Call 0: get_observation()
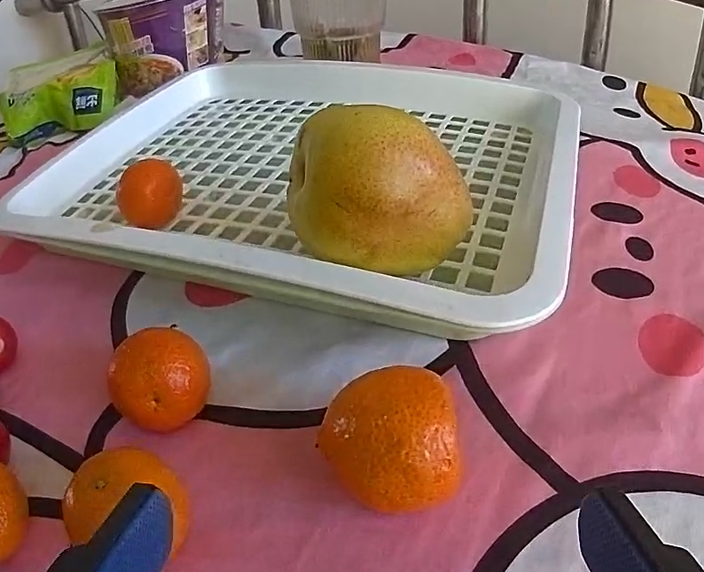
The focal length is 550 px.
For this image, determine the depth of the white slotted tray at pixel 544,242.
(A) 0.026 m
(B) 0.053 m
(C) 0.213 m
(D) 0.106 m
(C) 0.213 m
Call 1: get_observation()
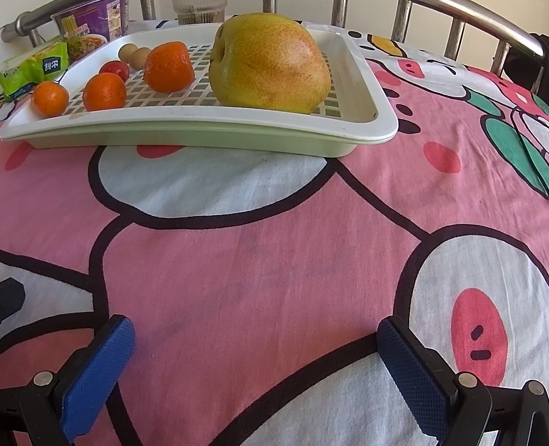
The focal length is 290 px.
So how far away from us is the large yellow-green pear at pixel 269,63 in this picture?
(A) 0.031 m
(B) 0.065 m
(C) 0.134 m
(C) 0.134 m
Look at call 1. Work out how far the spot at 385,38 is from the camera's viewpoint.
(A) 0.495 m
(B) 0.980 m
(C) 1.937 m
(A) 0.495 m
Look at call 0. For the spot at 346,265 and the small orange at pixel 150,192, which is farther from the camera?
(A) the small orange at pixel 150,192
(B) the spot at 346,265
(A) the small orange at pixel 150,192
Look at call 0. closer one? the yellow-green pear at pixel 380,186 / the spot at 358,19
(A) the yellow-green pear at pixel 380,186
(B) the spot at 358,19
(A) the yellow-green pear at pixel 380,186
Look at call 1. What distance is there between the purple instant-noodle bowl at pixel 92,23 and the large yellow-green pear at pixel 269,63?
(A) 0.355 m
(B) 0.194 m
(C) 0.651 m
(A) 0.355 m
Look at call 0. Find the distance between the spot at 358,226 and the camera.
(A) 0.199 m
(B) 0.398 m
(A) 0.199 m
